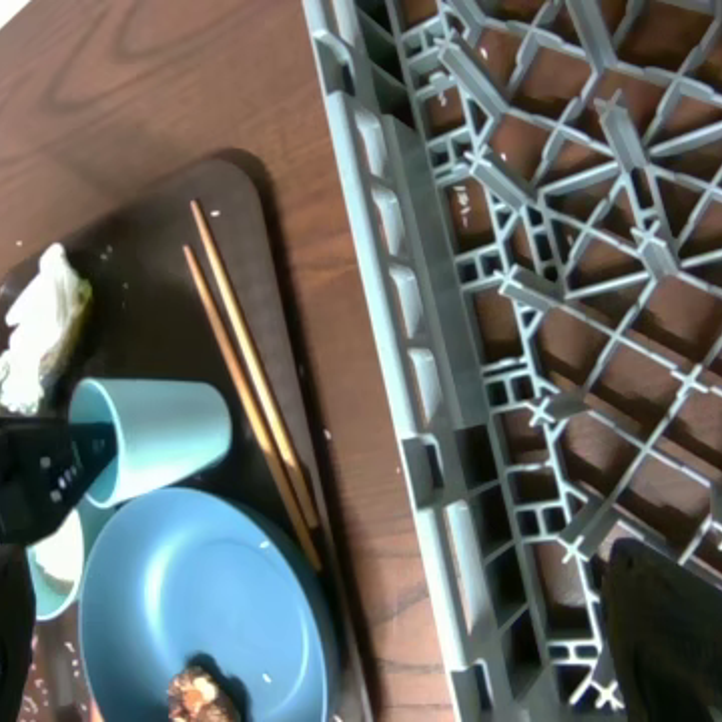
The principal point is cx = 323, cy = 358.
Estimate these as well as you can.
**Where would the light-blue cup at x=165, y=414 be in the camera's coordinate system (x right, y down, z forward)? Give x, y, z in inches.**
-3.8, 1.4, 15.7

